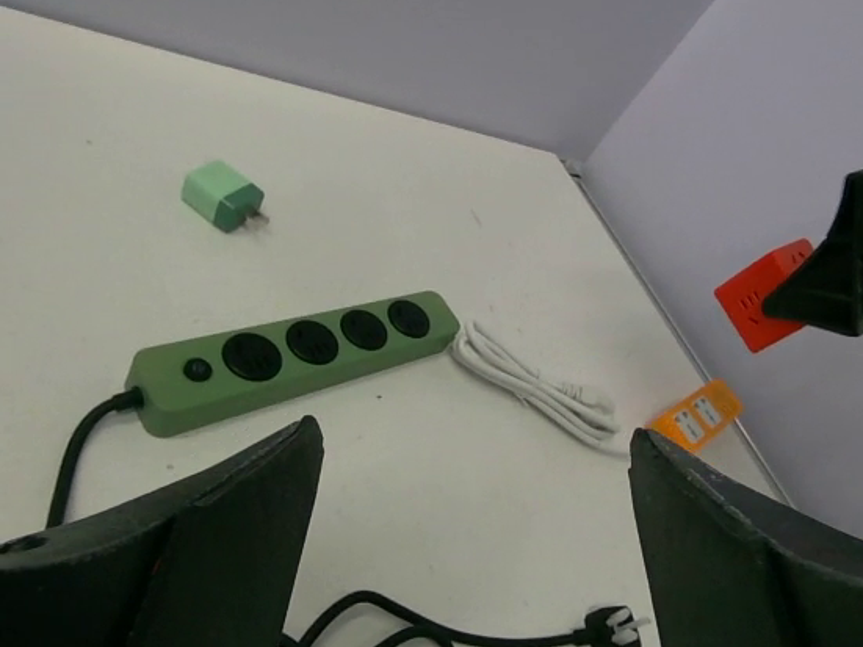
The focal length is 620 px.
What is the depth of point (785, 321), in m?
0.442
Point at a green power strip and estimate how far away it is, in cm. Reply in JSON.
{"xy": [204, 381], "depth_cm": 36.0}
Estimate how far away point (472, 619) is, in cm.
39.8
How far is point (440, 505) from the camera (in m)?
0.437
